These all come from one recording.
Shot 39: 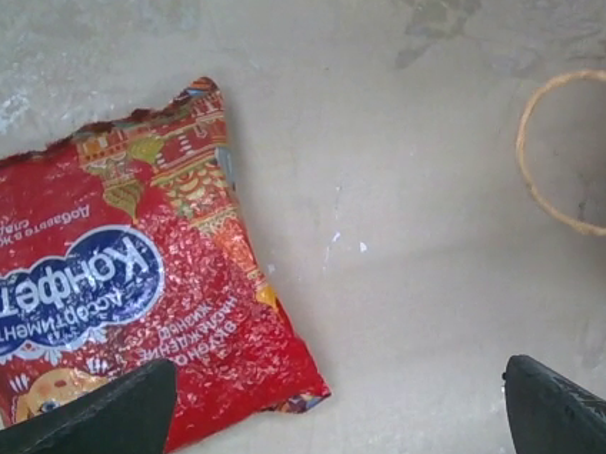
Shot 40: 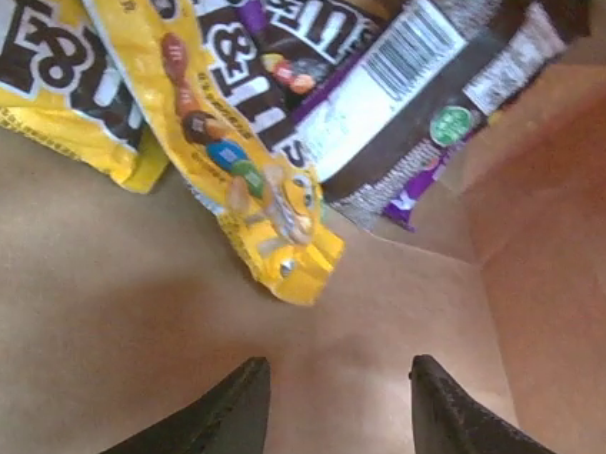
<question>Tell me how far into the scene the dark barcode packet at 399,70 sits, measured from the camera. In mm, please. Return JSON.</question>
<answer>{"estimate_mm": 196}</answer>
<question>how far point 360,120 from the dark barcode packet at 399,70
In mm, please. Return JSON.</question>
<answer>{"estimate_mm": 22}</answer>
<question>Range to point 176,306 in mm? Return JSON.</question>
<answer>{"estimate_mm": 182}</answer>
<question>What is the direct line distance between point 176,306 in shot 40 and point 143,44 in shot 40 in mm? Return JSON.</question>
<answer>{"estimate_mm": 77}</answer>
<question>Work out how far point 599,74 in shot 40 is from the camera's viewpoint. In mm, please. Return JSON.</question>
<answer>{"estimate_mm": 239}</answer>
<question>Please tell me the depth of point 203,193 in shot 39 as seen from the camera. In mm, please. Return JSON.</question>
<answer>{"estimate_mm": 364}</answer>
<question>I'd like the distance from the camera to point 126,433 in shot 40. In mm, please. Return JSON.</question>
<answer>{"estimate_mm": 160}</answer>
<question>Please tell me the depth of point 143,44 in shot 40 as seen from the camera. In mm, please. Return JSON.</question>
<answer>{"estimate_mm": 161}</answer>
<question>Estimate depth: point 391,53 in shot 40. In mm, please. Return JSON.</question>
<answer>{"estimate_mm": 195}</answer>
